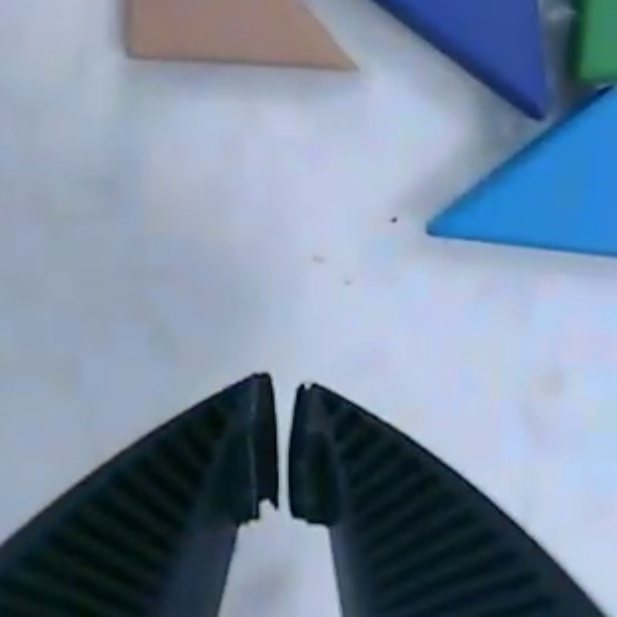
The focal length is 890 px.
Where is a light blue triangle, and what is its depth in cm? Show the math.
Location: (600, 196)
Endpoints: (590, 253), (609, 89)
Size in pixels = √((609 − 590)² + (253 − 89)²) = 165 px
True size ≈ 2.4 cm
Depth = focal length × true size / size in pixels = 890 × 2.4 / 165 = 12.9 cm
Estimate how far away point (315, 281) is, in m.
0.145
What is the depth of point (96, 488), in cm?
10.3
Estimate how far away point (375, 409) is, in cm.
14.9
